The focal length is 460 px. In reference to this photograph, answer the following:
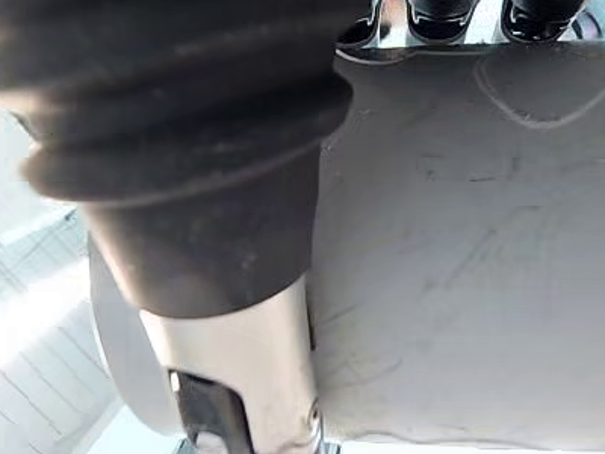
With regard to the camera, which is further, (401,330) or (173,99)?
(401,330)

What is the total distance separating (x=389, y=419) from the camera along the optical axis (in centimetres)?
9.9

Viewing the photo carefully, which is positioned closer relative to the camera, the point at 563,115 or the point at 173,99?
the point at 173,99

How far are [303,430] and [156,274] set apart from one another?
0.155 feet

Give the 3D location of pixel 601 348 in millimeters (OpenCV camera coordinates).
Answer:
(59, 24, 90)

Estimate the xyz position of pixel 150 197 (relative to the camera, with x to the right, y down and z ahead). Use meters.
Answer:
(-0.019, -0.004, 0.058)

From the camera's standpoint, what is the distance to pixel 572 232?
0.291ft

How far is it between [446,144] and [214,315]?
56 mm

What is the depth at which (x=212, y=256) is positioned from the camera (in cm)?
6.6

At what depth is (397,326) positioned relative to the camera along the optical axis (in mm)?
93

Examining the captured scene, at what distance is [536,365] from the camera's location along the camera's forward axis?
92 mm

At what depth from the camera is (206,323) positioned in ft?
0.237

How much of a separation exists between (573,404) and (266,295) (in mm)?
69

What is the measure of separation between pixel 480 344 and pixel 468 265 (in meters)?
0.016

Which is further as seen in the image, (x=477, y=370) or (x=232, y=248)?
(x=477, y=370)

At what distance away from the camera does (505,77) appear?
92 millimetres

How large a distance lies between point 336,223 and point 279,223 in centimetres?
2.6

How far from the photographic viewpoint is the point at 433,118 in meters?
0.091

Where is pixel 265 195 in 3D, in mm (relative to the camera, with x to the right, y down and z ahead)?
(-5, -4, 64)

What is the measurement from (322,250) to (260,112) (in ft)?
0.138

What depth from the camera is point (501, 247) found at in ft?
0.296
